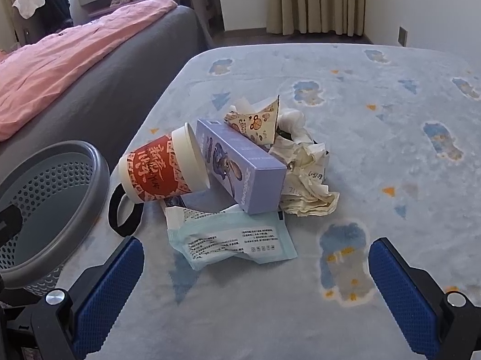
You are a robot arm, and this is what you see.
I want a half-size crop that includes the red paper cup. Which half do I discard, left or right? Answer in JSON.
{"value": "right"}
Is the horizontal gap from the grey perforated bin at (59, 187) to the left edge bigger than half the image width? Answer in JSON.
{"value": "no"}
